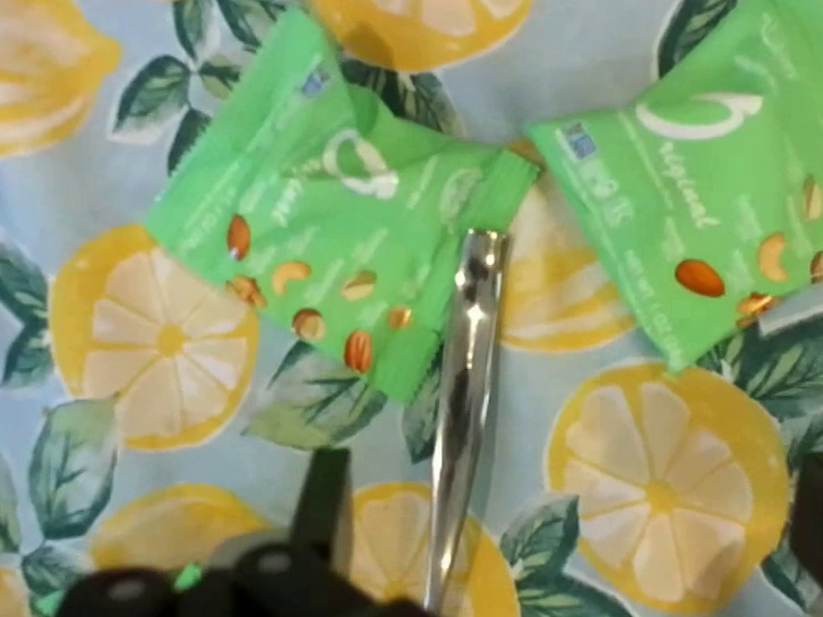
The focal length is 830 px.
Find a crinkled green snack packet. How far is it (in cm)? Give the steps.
Position in the image: (329, 223)
Edges: (214, 119), (452, 277)
Span in the image = √((452 - 214)² + (277 - 119)²) = 286 px
Actual span ≈ 8.7 cm
Distance = focal length · actual span / span in the image = 830 · 8.7 / 286 = 25.2 cm
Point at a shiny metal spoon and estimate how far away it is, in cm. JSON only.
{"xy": [461, 414], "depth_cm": 27.3}
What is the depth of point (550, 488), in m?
0.272
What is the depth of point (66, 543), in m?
0.304
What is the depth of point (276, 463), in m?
0.288
